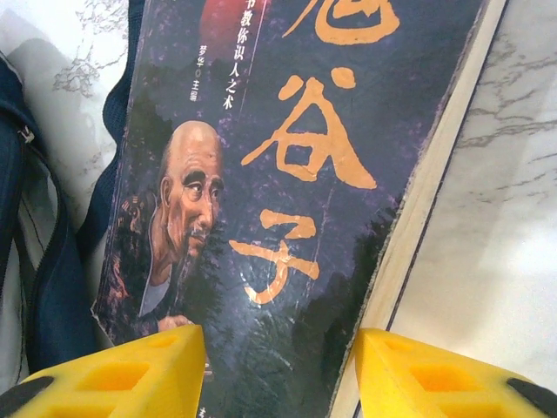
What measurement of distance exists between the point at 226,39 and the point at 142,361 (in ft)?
0.355

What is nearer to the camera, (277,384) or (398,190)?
(398,190)

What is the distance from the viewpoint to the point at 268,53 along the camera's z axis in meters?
0.112

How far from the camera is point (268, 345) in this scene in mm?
110

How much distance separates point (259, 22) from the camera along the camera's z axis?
11.4cm

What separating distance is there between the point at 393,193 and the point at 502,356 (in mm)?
53

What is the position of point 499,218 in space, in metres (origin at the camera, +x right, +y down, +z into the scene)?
(0.058, 0.002, 0.090)

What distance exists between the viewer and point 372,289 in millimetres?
91

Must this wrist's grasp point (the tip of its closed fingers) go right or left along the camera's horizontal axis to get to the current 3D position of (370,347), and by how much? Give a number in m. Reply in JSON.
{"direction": "right", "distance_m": 0.021}

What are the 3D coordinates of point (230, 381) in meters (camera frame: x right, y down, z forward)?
(-0.017, 0.060, 0.120)

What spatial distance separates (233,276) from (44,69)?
245 millimetres

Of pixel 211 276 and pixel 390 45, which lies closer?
pixel 390 45

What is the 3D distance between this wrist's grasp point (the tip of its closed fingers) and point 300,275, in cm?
2.1

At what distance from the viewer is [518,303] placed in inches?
3.46

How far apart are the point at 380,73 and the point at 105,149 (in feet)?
0.577

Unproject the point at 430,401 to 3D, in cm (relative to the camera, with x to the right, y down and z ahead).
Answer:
(2.6, 3.2, 5.7)

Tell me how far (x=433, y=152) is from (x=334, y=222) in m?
0.031

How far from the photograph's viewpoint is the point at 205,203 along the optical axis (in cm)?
13.1

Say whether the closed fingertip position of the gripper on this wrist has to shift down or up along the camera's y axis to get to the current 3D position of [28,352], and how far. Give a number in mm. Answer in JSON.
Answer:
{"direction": "down", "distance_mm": 39}

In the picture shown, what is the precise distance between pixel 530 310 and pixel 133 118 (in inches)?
6.70

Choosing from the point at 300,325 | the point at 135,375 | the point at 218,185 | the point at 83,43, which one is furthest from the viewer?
the point at 83,43

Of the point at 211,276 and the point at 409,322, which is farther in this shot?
the point at 211,276

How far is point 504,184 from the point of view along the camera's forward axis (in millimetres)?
89

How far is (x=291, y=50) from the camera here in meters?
0.106

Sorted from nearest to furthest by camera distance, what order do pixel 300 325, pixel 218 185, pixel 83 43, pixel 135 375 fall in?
pixel 135 375
pixel 300 325
pixel 218 185
pixel 83 43

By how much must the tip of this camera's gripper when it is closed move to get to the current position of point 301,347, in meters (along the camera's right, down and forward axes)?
(0.006, 0.005, 0.010)

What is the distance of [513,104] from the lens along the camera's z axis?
3.44 inches
